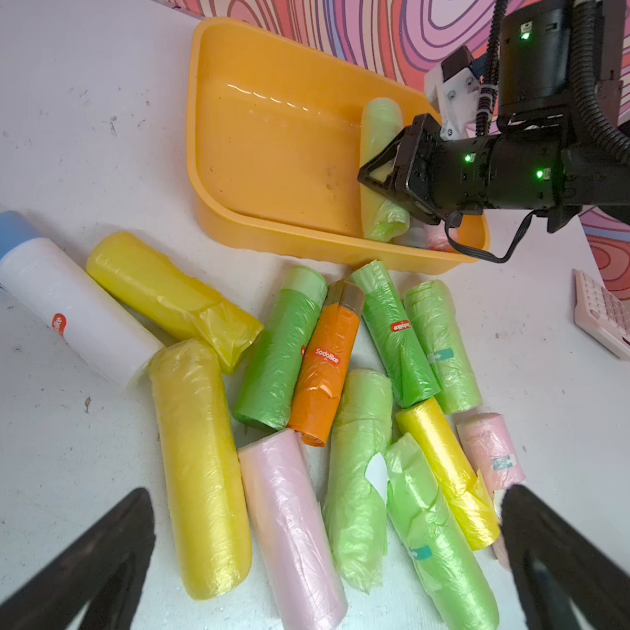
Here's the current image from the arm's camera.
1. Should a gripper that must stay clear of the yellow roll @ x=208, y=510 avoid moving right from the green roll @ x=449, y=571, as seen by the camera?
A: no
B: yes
A
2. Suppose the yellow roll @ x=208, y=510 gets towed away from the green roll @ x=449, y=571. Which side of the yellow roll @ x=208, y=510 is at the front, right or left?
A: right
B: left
B
